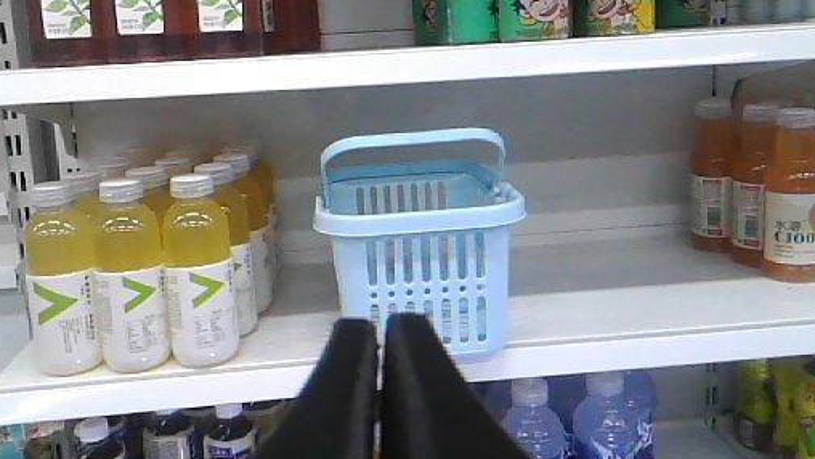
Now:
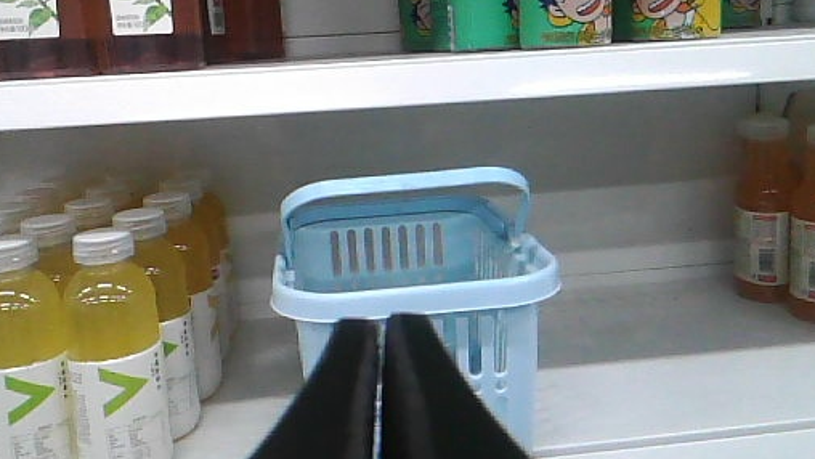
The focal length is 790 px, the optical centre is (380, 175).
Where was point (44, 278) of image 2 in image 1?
[147, 209]
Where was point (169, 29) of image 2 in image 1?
[239, 27]
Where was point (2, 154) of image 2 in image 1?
[96, 128]
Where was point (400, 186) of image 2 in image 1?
[407, 142]
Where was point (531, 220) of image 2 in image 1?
[523, 186]
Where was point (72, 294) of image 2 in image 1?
[170, 220]
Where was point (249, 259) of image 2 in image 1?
[290, 214]
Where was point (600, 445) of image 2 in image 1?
[560, 341]
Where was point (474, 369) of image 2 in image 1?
[461, 275]
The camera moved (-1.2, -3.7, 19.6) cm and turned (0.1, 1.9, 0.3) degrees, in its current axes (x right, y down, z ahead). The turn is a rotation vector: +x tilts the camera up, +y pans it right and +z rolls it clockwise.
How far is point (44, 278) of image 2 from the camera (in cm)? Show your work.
In image 1: (147, 209)
Lens distortion: small
Corrected for the turn = (147, 209) rotated by (-0.1, -1.9, -0.3) degrees = (118, 212)
Shift in x = 118 − 44 = 74 px
Pixels from centre = 118 − 380 = -262 px
Depth = (focal length × move right − pixels from centre × move ahead) ÷ shift = (790 × (-1.2) − (-262) × 19.6) ÷ 74 = (-948 − (-5135.2)) ÷ 74 = 4187.2 ÷ 74 = 56.6 cm
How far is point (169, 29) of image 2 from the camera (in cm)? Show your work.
In image 1: (239, 27)
Lens distortion: small
Corrected for the turn = (239, 27) rotated by (-0.1, -1.9, -0.3) degrees = (211, 28)
Shift in x = 211 − 169 = 42 px
Pixels from centre = 211 − 380 = -169 px
Depth = (focal length × move right − pixels from centre × move ahead) ÷ shift = (790 × (-1.2) − (-169) × 19.6) ÷ 42 = (-948 − (-3312.4)) ÷ 42 = 2364.4 ÷ 42 = 56.3 cm
